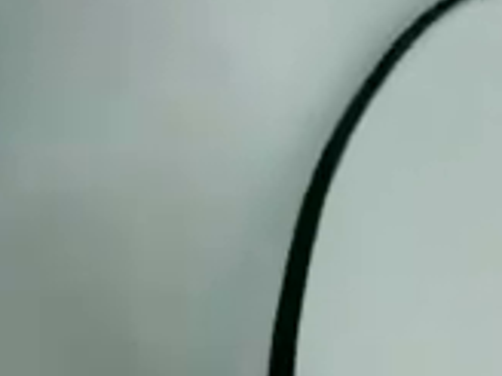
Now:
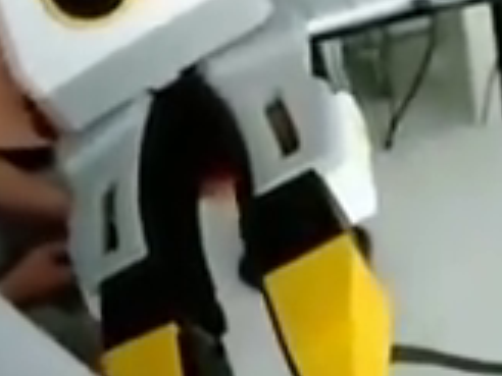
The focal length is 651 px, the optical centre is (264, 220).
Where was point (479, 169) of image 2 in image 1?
out of view
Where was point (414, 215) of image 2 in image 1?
out of view
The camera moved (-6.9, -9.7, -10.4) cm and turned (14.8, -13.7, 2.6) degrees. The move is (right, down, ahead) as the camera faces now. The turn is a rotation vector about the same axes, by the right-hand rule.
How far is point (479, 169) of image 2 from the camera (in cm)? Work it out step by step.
In image 1: out of view, so can't triangulate
Depth by eye ≈ 55.2 cm
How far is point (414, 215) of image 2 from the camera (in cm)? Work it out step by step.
In image 1: out of view, so can't triangulate
Depth by eye ≈ 51.6 cm
